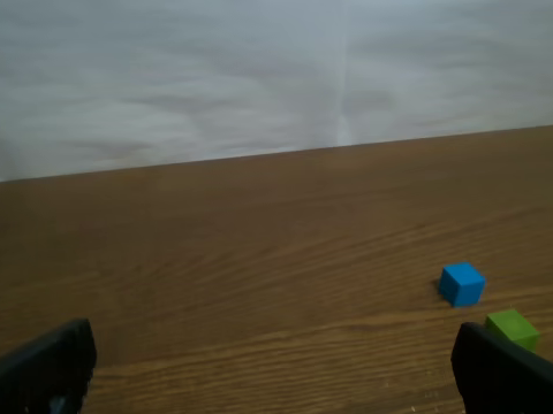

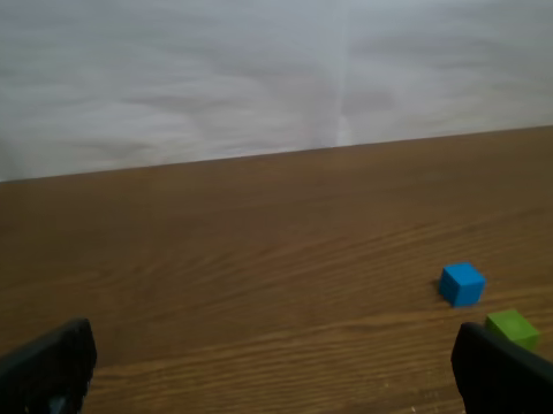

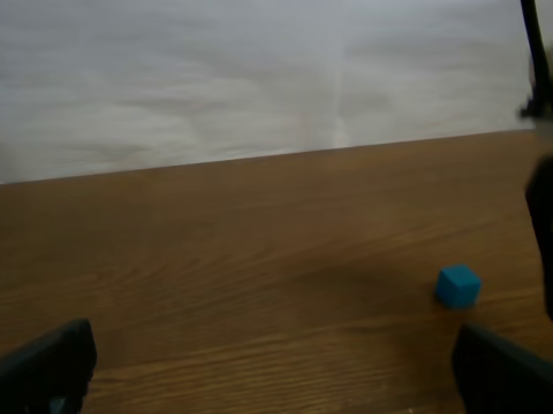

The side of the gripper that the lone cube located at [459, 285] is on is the right.
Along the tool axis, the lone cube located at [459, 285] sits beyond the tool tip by 20 centimetres.
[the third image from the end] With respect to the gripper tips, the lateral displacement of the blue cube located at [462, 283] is 16 centimetres to the right.
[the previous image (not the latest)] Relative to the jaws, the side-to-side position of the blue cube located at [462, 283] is 16 centimetres to the right.
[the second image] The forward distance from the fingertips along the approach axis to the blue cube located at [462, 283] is 20 centimetres.
